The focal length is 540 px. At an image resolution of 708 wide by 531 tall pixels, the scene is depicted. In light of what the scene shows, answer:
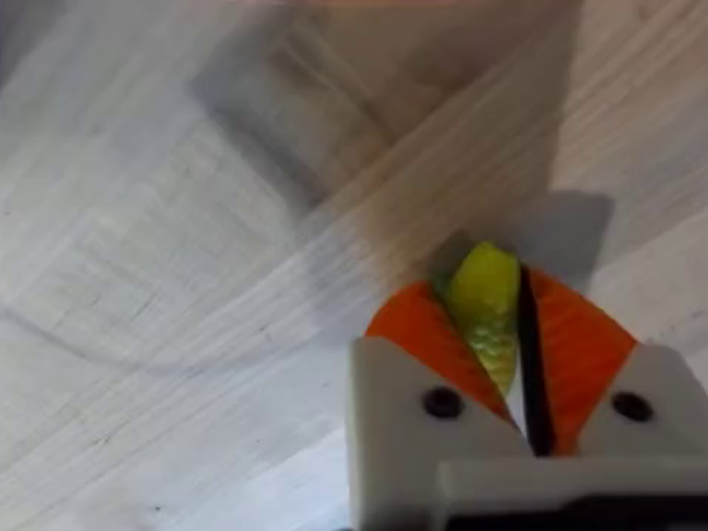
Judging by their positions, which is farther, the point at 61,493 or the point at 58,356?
the point at 61,493

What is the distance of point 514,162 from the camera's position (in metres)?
0.182

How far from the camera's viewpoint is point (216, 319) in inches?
8.36

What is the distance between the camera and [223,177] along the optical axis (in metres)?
0.181

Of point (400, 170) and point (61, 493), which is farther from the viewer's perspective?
point (61, 493)

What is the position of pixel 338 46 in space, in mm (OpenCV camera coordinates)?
(-5, -65, 159)

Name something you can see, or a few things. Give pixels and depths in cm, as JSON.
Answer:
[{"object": "vegetable", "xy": [487, 301], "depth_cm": 18.8}]

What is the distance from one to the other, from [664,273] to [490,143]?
93mm

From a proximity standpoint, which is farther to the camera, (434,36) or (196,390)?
(196,390)

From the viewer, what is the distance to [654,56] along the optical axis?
0.541ft

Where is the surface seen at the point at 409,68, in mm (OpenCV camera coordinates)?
(17, -60, 164)

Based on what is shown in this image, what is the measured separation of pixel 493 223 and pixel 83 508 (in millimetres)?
248

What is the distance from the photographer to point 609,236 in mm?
199

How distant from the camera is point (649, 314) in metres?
0.220

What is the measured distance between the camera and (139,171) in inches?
7.01

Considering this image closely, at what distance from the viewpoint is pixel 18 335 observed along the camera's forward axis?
0.213 meters

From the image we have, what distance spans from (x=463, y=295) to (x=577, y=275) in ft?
0.168

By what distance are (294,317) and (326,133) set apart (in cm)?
7.6
